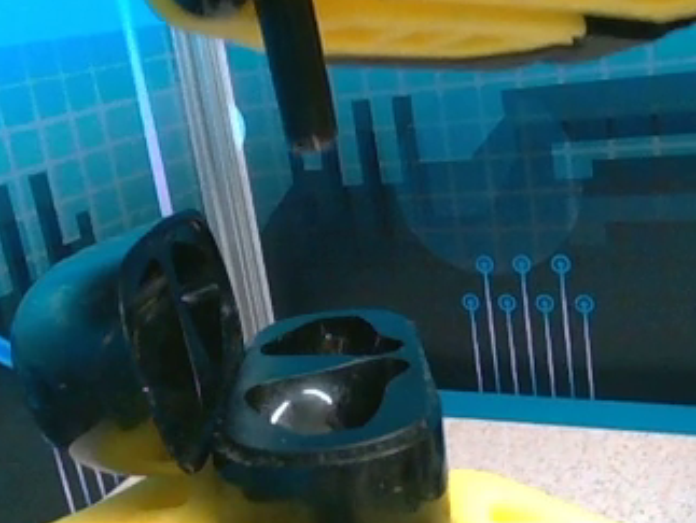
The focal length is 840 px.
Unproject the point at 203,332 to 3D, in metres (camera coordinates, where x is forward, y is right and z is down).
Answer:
(0.084, -0.014, 0.007)

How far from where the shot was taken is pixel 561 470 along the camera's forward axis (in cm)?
68.8

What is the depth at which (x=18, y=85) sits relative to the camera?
677 millimetres

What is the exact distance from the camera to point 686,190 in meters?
0.710

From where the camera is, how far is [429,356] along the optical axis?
874mm

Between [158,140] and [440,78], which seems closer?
[440,78]

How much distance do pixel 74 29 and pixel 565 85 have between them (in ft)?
1.426

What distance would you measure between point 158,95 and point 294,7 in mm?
778

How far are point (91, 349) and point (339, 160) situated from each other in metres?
0.781

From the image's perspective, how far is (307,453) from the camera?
65 millimetres

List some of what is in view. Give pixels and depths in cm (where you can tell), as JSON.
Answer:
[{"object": "black earbud", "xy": [298, 87]}, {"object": "black case", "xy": [328, 491], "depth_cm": 6.4}]

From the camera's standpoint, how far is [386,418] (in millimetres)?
70

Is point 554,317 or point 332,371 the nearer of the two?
point 332,371

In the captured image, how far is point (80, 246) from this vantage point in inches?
29.06

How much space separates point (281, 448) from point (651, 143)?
2.311 ft

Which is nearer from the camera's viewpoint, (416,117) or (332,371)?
(332,371)

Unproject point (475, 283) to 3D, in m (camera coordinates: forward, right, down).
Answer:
(0.825, 0.124, 0.020)

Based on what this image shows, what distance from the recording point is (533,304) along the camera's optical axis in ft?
2.641
